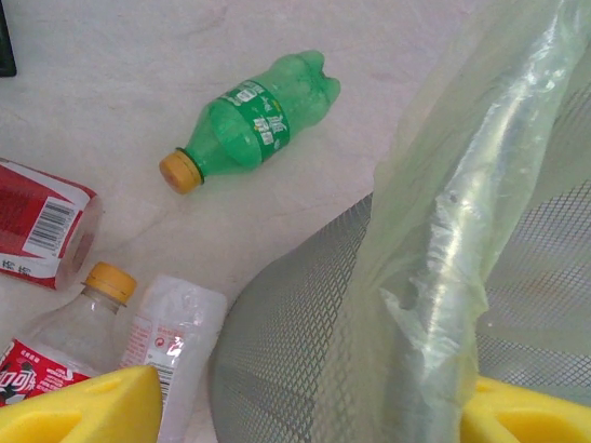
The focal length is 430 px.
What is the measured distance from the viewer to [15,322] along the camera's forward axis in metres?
0.275

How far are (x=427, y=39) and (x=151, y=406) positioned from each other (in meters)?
0.493

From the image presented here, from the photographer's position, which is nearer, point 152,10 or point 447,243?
point 447,243

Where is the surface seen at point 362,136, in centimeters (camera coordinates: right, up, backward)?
(6.4, 8.2, -41.3)

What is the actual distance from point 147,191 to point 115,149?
4.1 cm

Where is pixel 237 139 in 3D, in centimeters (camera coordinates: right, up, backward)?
(-4.2, 5.9, -30.8)

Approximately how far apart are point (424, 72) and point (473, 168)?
0.439 metres

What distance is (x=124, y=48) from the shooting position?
350 mm

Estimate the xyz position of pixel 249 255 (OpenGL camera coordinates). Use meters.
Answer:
(-0.038, -0.028, -0.344)

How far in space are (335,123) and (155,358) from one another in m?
0.264

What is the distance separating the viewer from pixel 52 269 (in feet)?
0.777

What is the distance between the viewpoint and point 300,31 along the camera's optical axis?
1.371 feet

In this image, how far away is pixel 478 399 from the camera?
7.3 centimetres

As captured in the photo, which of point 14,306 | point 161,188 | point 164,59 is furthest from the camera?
point 164,59

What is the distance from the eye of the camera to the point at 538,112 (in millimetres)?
68

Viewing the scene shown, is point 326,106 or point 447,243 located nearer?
point 447,243

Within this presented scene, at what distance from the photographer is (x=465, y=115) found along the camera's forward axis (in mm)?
75

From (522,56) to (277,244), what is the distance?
0.291m

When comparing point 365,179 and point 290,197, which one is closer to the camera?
point 290,197

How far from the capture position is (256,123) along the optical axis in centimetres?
30.8

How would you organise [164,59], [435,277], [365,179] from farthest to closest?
[365,179] → [164,59] → [435,277]

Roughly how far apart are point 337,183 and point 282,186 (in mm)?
54

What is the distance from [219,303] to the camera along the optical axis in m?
0.283
